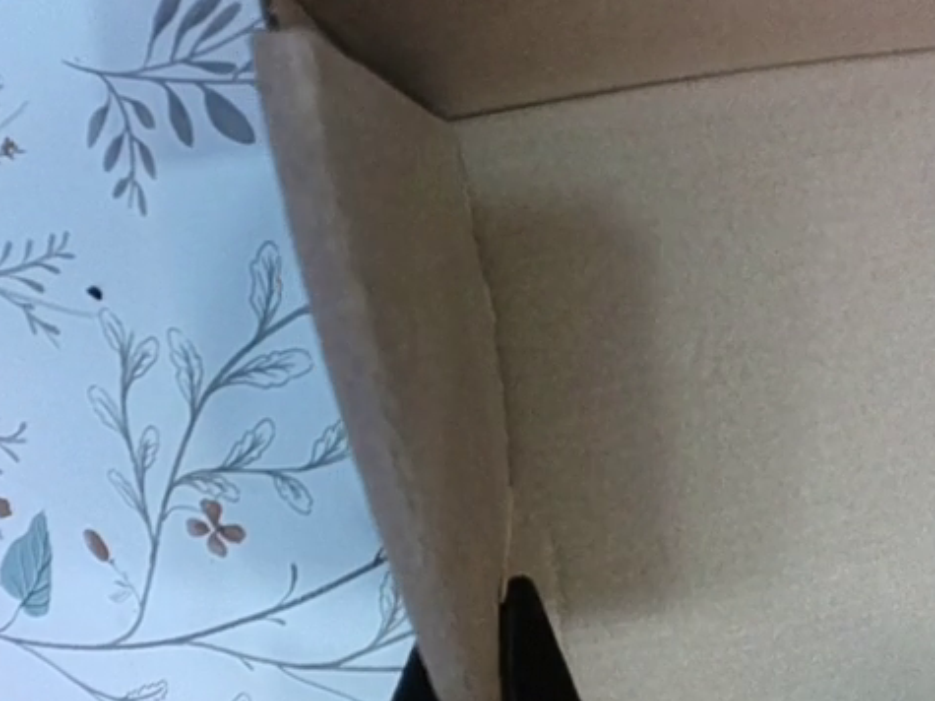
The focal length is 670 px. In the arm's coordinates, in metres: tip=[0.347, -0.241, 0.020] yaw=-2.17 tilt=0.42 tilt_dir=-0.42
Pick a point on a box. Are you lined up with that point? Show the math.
Box: at (697, 128)
Where the gripper would land: (493, 568)
Offset right in the picture ≈ 0.031 m
Offset up in the picture ≈ 0.072 m
Picture right, in the arm's axes = (cos(yaw), sin(yaw)) = (cos(-2.17), sin(-2.17)) = (-0.564, -0.826)
Picture up, in the arm's axes = (-sin(yaw), cos(yaw)) = (0.826, -0.564)
Move = offset right × picture right + offset up × picture up = 0.031 × (-0.564, -0.826) + 0.072 × (0.826, -0.564) = (0.042, -0.066) m
New position = tip + move = (0.347, -0.241) + (0.042, -0.066) = (0.389, -0.307) m
Length of the move = √(0.042² + (-0.066)²) = 0.078 m
Lined up (within 0.02 m)? 0.078 ≥ 0.02, so no
